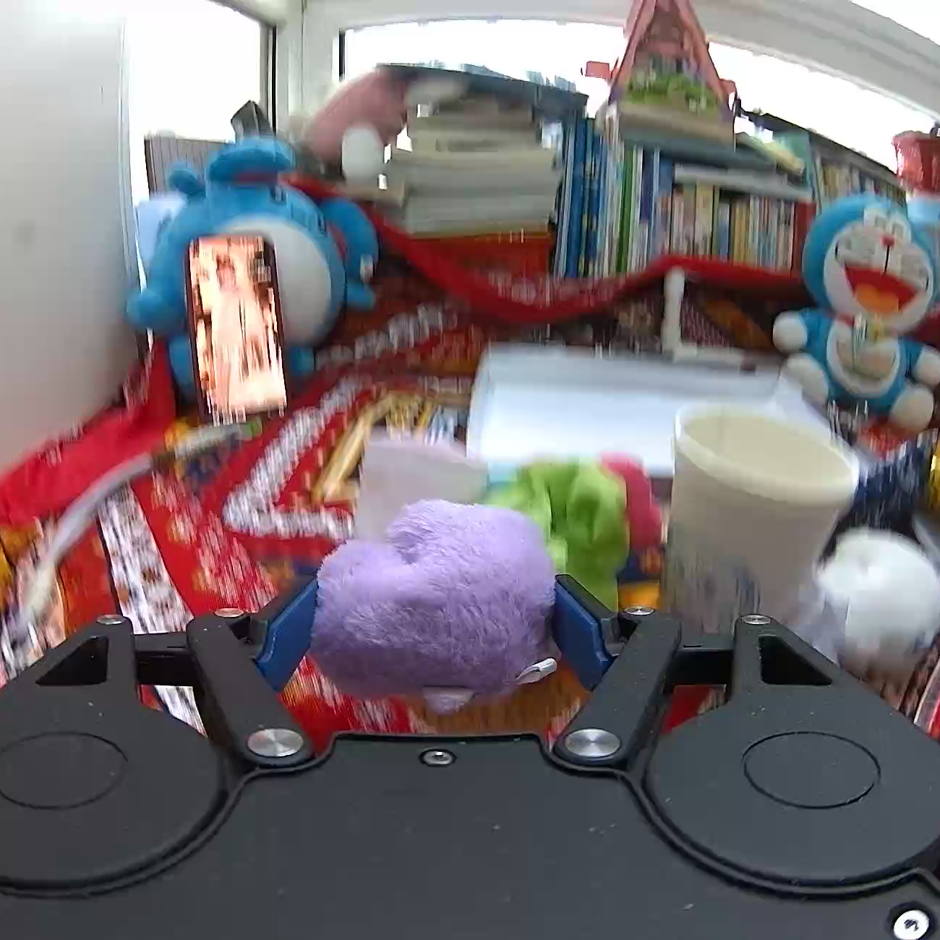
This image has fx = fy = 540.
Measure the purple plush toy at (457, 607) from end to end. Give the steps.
Actual size ≈ 5.6 cm
Edge pixels: (318, 593), (546, 617)
Apparent size = √((546 − 318)² + (617 − 593)²) = 229 px
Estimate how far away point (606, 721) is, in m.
0.064
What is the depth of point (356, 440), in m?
0.390
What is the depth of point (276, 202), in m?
0.463
